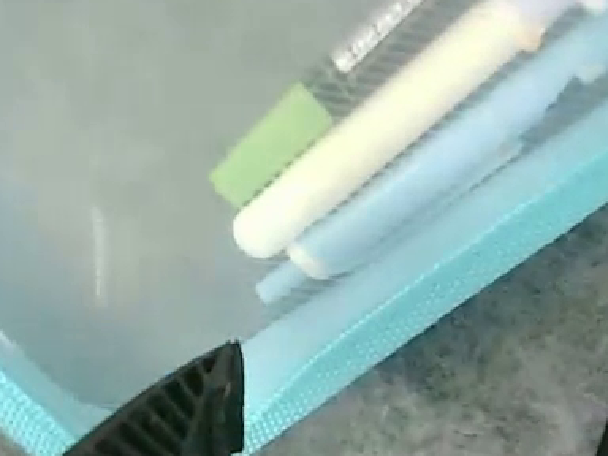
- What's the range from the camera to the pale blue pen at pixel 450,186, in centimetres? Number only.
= 14.8
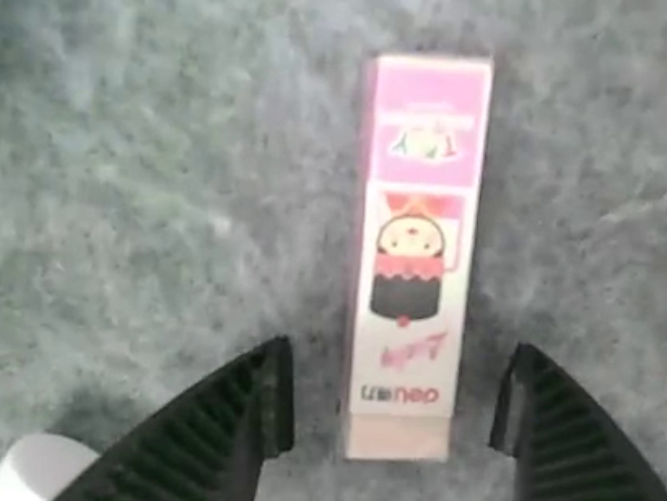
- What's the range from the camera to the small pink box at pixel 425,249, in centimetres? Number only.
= 11.4
